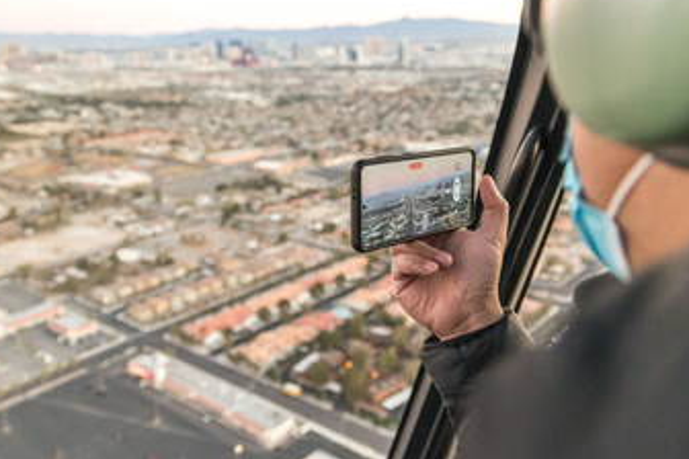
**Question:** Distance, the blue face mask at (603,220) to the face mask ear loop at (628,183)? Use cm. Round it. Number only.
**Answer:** 4

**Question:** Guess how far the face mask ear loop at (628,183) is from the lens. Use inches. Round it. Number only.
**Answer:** 17

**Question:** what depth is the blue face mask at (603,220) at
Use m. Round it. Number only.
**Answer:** 0.45

